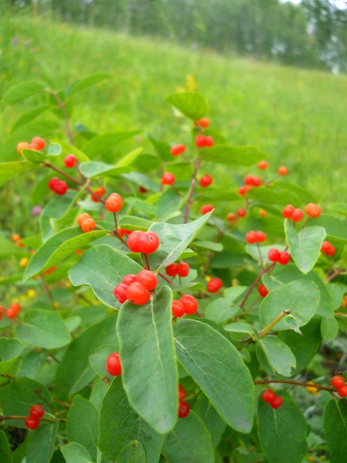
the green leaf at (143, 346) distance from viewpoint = 19.5 centimeters.
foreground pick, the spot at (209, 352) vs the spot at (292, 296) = The spot at (209, 352).
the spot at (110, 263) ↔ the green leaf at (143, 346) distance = 4.8 centimeters.
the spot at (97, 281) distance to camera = 23.1 centimeters.
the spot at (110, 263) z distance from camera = 23.2 centimeters.
